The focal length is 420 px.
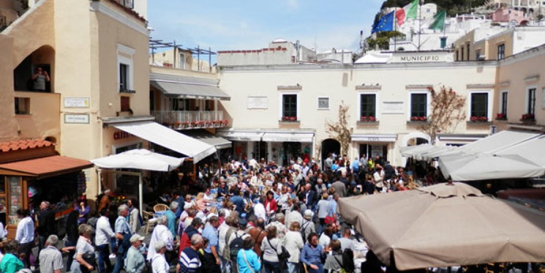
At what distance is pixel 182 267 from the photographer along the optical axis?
6.81 m

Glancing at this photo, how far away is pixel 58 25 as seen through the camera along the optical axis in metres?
13.5

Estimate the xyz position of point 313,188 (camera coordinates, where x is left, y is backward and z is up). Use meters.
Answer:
(-1.33, -13.77, -1.69)

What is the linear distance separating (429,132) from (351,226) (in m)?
13.3

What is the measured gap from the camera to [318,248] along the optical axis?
25.1ft

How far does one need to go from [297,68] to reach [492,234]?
20.0 meters

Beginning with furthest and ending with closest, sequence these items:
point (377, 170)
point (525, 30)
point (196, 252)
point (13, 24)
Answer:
1. point (525, 30)
2. point (377, 170)
3. point (13, 24)
4. point (196, 252)

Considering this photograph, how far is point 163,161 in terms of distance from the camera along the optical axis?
12.7 m

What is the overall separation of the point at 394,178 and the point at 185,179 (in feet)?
28.2

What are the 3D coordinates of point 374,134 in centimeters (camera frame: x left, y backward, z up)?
(-577, -2372, 14)

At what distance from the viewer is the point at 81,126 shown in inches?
532

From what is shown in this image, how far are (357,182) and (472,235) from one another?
12.1 meters

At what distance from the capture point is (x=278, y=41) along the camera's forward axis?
3338 cm

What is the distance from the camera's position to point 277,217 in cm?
880

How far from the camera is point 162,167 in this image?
1244 cm

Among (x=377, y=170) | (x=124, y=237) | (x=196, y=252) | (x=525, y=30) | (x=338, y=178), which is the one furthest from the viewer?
(x=525, y=30)

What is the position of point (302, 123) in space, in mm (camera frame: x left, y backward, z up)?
(-1738, -24594, 781)

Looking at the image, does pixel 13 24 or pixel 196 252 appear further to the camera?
pixel 13 24

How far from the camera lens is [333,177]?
15.9 metres

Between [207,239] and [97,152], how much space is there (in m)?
7.51

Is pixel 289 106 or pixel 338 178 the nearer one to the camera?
pixel 338 178

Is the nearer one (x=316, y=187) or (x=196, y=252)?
(x=196, y=252)

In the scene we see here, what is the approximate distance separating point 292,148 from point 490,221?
19480mm
